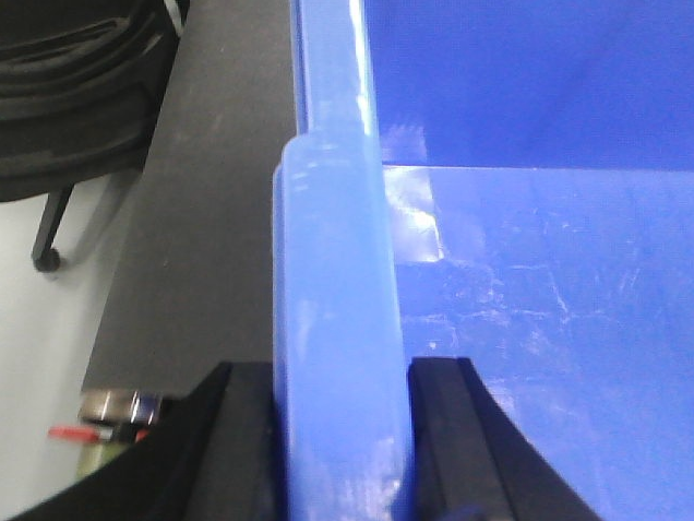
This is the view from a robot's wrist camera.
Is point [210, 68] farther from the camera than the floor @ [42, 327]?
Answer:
nope
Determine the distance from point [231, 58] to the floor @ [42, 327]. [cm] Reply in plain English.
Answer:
Taking depth into account, point [231, 58] and the floor @ [42, 327] are 111.5 centimetres apart.
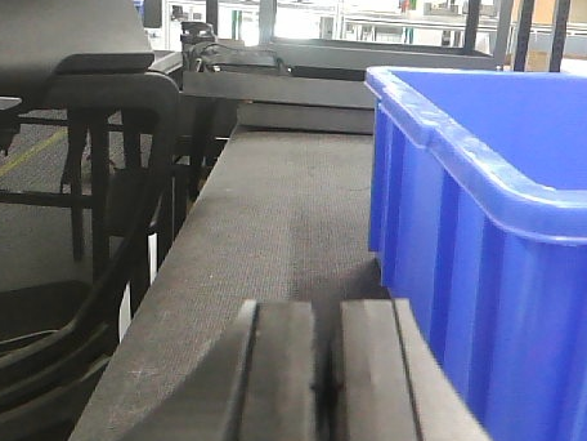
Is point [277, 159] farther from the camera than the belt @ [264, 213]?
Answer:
yep
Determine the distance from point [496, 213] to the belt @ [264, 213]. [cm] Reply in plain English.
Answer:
Taking depth into account, point [496, 213] and the belt @ [264, 213] are 45.3 centimetres apart.
